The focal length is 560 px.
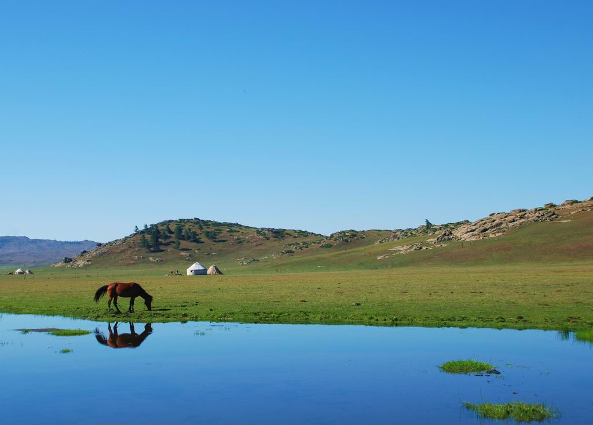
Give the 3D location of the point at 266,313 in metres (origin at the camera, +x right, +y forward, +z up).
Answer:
(-1.85, 34.81, -6.25)

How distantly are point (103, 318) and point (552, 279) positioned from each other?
147 ft

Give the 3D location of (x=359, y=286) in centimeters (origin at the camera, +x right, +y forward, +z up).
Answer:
(649, 5794, -759)

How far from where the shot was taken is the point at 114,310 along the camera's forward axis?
127 ft

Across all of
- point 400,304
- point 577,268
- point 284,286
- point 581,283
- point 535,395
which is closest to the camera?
point 535,395

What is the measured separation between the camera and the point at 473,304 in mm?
36906

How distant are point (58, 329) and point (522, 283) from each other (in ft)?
137

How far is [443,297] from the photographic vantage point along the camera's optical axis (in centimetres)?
4194

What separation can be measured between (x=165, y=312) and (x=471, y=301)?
20787 millimetres

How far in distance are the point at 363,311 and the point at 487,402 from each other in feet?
64.2

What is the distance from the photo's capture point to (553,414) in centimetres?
1391

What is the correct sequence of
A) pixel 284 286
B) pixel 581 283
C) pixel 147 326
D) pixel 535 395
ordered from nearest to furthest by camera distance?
pixel 535 395
pixel 147 326
pixel 581 283
pixel 284 286

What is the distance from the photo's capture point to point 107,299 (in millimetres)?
48969

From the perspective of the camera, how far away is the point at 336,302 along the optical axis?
39.9 m

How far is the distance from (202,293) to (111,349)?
98.0ft

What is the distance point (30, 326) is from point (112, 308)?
7.54 meters

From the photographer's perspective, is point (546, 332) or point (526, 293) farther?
point (526, 293)

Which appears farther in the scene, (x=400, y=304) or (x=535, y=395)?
(x=400, y=304)

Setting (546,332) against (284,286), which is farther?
(284,286)

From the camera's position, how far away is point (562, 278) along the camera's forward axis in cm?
5819

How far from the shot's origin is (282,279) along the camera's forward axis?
257 feet

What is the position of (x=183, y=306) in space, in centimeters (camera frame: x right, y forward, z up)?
(-801, 3991, -667)

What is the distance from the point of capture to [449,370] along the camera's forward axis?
19156 mm
